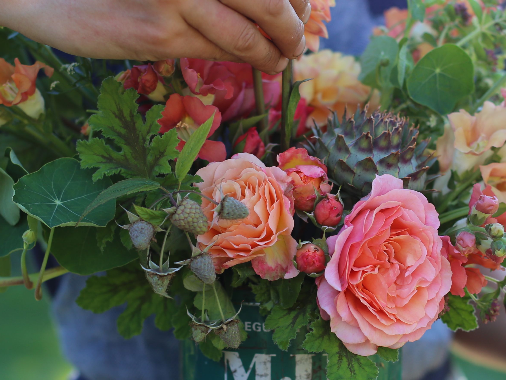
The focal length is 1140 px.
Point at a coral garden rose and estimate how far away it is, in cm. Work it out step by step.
Pixel: (384, 271)
Opposite edges: (368, 353), (398, 179)
Size in pixels = √((398 − 368)² + (353 − 179)²) = 177 px
Physical size ≈ 9.2 cm
Depth = focal length × physical size / size in pixels = 1140 × 9.2 / 177 = 59.3 cm
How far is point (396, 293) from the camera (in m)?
0.587
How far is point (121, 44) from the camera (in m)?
0.580
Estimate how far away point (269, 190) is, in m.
0.593
